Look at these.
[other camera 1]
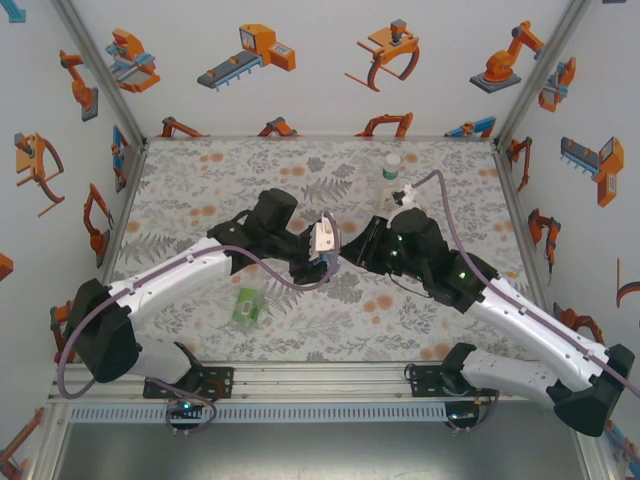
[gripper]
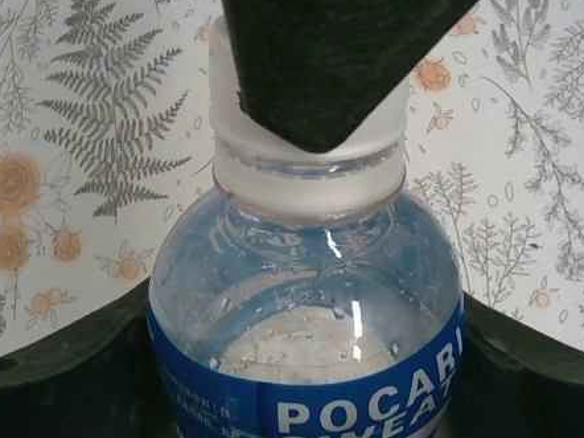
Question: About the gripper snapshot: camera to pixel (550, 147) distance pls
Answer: 0.302 m

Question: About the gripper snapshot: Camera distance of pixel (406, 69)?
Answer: 0.065 m

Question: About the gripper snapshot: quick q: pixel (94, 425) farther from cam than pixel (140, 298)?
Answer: no

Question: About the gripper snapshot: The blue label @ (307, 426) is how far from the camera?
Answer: 0.078 m

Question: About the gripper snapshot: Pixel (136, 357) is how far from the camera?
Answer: 0.092 m

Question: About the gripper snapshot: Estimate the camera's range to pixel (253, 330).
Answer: 0.081 m

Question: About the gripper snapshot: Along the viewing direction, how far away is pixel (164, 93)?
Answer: 0.331 m

